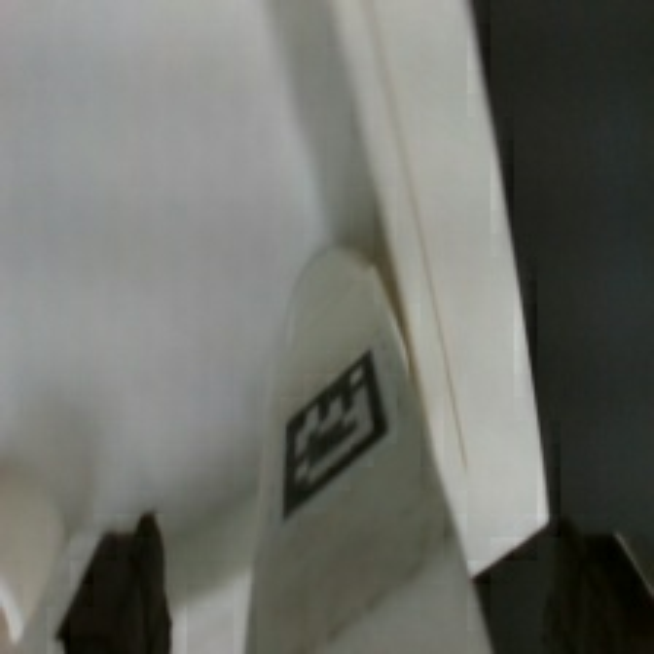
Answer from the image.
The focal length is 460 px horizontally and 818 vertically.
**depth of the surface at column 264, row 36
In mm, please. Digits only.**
129

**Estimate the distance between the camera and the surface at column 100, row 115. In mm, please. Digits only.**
129

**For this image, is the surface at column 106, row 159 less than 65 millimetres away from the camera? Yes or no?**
no

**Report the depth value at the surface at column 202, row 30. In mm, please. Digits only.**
128

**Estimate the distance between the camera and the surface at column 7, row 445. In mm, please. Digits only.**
146

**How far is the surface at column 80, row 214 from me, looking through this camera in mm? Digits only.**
134

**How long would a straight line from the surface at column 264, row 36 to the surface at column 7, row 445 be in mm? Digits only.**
108

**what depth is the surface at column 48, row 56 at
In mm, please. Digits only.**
126

